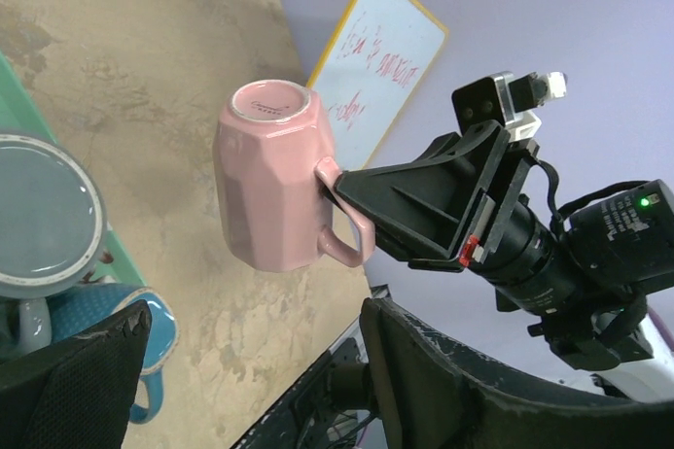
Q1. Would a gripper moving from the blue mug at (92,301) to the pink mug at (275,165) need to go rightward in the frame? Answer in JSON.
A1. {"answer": "yes"}

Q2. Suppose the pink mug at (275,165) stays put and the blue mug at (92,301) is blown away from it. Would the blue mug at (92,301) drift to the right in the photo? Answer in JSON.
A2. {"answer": "no"}

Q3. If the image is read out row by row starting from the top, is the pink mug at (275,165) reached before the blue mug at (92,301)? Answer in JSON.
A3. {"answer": "yes"}

